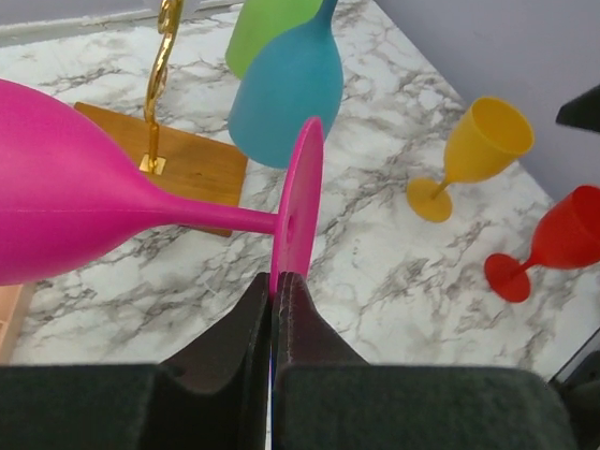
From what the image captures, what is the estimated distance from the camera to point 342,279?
558 mm

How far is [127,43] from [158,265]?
1.124 feet

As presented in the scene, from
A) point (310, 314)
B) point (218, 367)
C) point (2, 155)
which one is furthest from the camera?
point (2, 155)

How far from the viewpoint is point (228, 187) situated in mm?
547

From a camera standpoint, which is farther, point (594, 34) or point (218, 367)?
point (594, 34)

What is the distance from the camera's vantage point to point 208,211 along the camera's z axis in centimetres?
15.8

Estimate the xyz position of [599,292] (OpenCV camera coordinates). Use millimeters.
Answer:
(444, 100, 683)

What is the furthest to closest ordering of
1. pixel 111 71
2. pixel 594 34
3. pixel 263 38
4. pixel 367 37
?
pixel 367 37, pixel 594 34, pixel 111 71, pixel 263 38

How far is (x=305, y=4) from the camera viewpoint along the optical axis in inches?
14.87

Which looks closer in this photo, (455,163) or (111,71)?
(455,163)

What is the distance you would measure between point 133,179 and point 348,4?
0.815 meters

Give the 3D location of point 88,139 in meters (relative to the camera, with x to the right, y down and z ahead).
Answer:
(-0.073, -0.029, 0.158)

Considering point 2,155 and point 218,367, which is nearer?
point 218,367

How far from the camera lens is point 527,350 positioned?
59.0cm

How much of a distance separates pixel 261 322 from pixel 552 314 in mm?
647

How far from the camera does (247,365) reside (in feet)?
0.255

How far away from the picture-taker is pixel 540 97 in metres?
0.760

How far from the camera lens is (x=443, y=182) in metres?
0.627

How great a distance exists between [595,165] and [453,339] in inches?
16.05

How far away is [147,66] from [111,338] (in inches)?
14.85

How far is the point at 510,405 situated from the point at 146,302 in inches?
18.75

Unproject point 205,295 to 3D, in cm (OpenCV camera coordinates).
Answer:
(-10.1, 7.5, 49.4)

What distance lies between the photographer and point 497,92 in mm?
815
